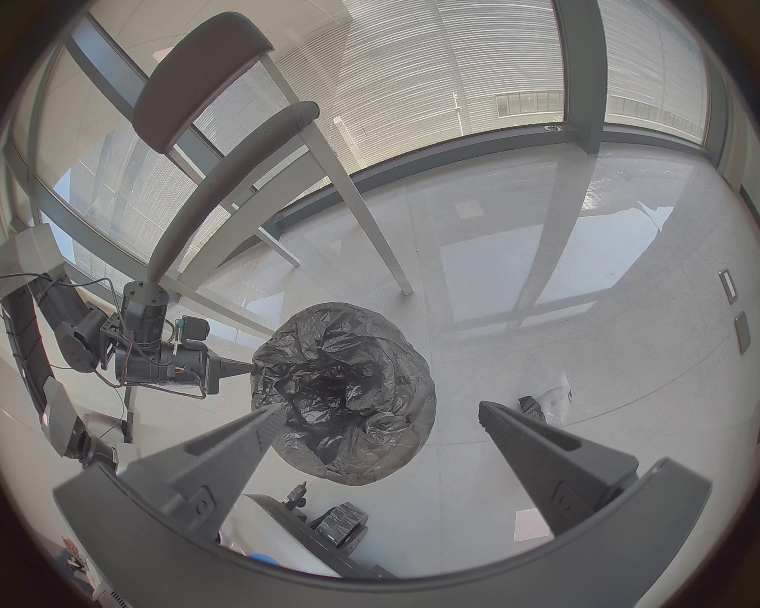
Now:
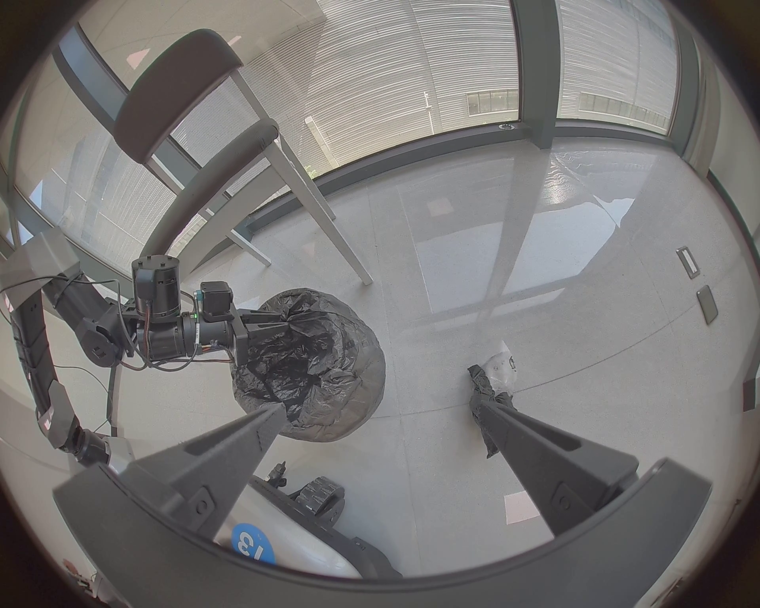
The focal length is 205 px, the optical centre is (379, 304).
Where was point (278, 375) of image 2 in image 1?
[308, 394]
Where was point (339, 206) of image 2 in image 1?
[375, 205]
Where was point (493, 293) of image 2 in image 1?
[548, 313]
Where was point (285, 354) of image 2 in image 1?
[317, 374]
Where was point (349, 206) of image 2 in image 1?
[386, 206]
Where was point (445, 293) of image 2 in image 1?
[496, 310]
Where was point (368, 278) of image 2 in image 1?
[409, 286]
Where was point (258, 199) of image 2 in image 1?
[290, 193]
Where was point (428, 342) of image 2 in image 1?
[475, 365]
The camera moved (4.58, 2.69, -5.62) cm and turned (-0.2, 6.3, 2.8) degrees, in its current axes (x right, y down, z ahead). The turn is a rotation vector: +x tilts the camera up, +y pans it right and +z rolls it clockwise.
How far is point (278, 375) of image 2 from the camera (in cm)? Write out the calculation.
In image 1: (308, 394)
Lens distortion: too large to triangulate
Depth ≈ 36.8 cm
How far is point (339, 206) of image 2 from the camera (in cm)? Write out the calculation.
In image 1: (375, 205)
Lens distortion: small
Without the rotation = (375, 205) rotated by (0.2, -6.3, -2.8) degrees = (347, 204)
Shift in x = 347 − 339 = 8 px, too small to triangulate
Depth ≈ 79.6 cm
